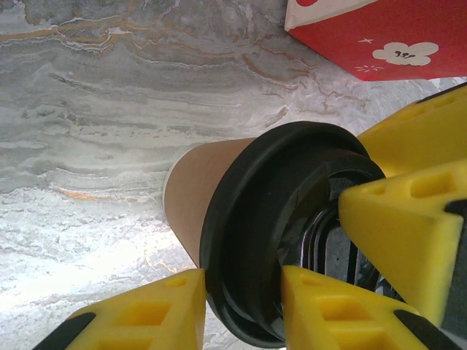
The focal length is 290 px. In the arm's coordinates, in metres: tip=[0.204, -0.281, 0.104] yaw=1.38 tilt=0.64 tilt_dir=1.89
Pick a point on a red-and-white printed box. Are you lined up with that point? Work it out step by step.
Red-and-white printed box: at (370, 43)
Going straight down, the gripper lands at: (241, 283)
Error right in the picture: about 0.125 m
Error up in the picture: about 0.104 m
Picture right, in the arm's axes = (cos(yaw), sin(yaw)) = (cos(1.38), sin(1.38)) = (0.190, 0.982)
Picture up, in the arm's axes = (-sin(yaw), cos(yaw)) = (-0.982, 0.190)
Move = error right * picture right + error up * picture up = 0.125 * (0.190, 0.982) + 0.104 * (-0.982, 0.190) = (-0.078, 0.143) m
Target = tip + move = (0.204, -0.281) + (-0.078, 0.143) = (0.126, -0.138) m
Length of the move = sqrt((-0.078)^2 + 0.143^2) = 0.163 m
Lined up (within 0.02 m)? 0.163 >= 0.02, so no
